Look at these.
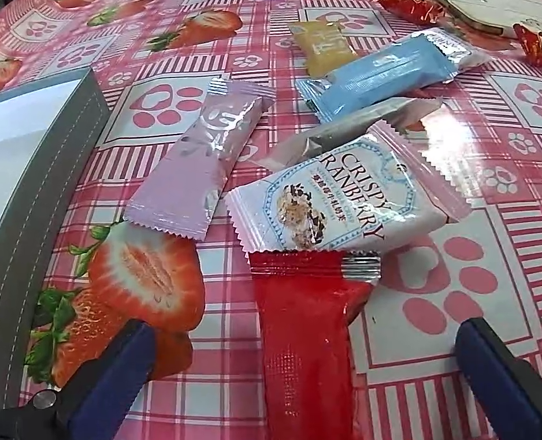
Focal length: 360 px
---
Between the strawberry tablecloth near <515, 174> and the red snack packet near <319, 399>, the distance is 5.6 inches.
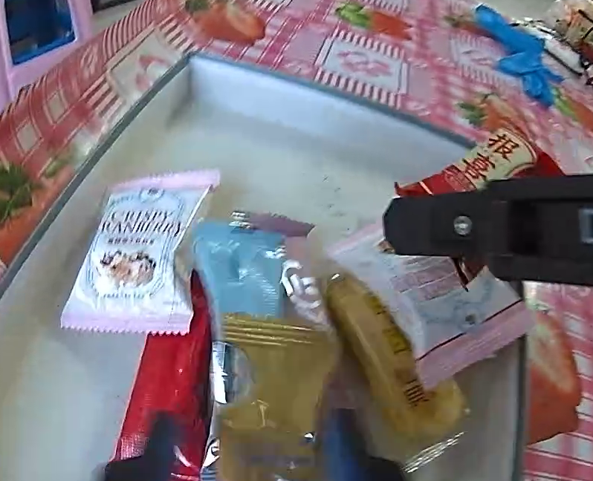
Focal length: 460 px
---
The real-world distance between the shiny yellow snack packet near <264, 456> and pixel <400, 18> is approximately 19.1 inches.
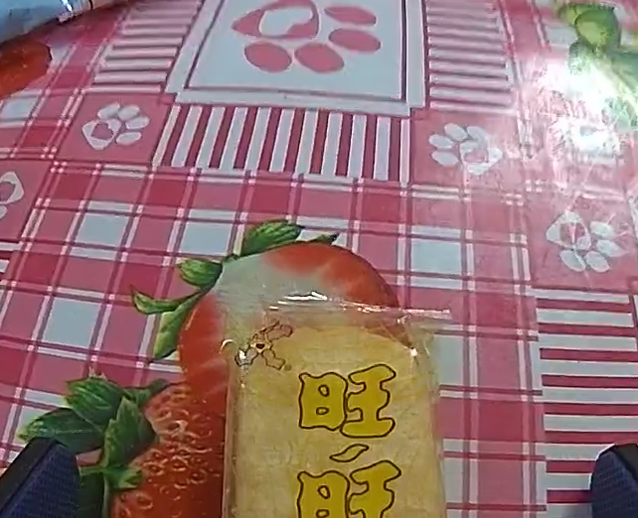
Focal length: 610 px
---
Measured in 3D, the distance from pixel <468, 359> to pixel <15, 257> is 4.3 inches.
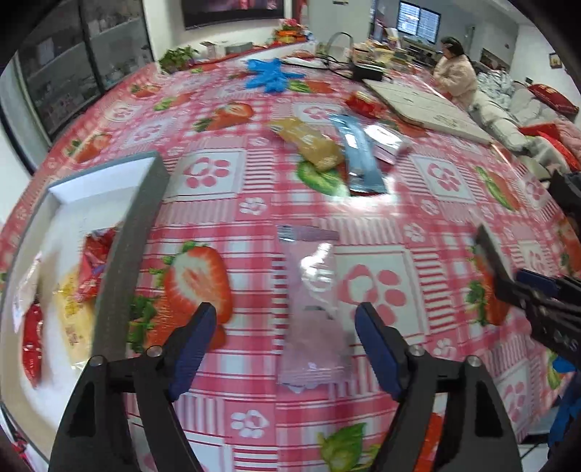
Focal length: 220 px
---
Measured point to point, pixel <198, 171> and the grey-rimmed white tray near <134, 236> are 3.5 inches apart.
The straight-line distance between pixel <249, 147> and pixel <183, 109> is 7.4 inches.
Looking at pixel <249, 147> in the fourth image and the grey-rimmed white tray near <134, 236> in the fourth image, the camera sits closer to the grey-rimmed white tray near <134, 236> in the fourth image.
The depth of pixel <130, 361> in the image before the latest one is 4.9 inches.
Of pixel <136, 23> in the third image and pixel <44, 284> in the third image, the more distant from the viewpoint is pixel <136, 23> in the third image.
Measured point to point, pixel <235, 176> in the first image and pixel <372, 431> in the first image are 4.5 inches apart.
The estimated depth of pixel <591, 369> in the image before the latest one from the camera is 4.7 inches.
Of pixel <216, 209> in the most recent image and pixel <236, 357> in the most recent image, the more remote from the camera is pixel <216, 209> in the most recent image.
